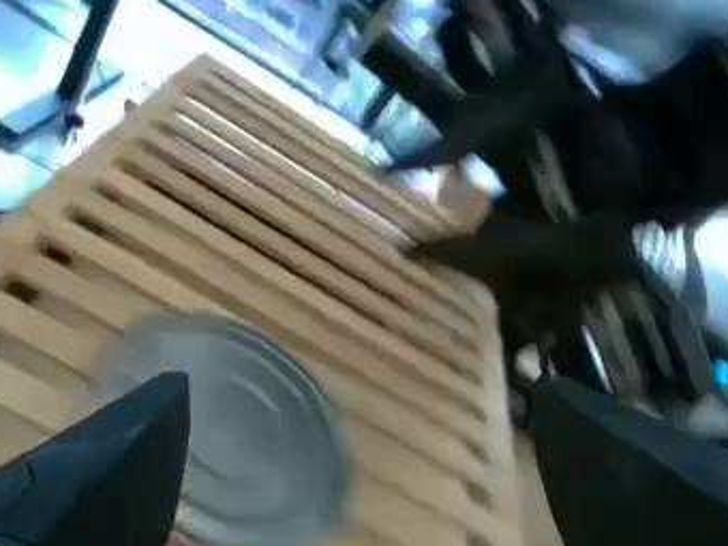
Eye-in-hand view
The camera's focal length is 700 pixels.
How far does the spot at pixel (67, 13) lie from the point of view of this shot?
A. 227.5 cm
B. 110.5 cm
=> A.
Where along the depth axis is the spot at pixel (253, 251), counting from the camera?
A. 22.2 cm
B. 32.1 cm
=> B.
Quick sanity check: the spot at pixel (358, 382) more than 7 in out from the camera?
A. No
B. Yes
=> B.
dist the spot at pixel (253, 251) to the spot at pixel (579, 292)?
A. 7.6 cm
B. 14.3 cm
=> B.
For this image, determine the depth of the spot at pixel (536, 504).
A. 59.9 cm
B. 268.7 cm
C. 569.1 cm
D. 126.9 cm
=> A.
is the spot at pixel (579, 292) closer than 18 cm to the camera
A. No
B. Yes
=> A.
